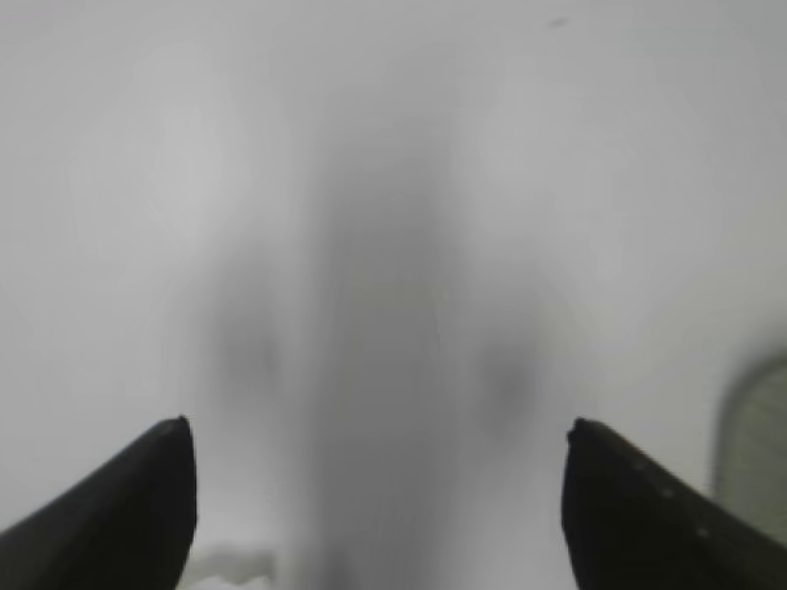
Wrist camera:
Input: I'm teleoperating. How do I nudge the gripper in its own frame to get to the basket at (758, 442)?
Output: right: 5.9 inches, down: 2.8 inches, forward: 4.8 inches
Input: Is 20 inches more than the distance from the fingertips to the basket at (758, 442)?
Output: yes
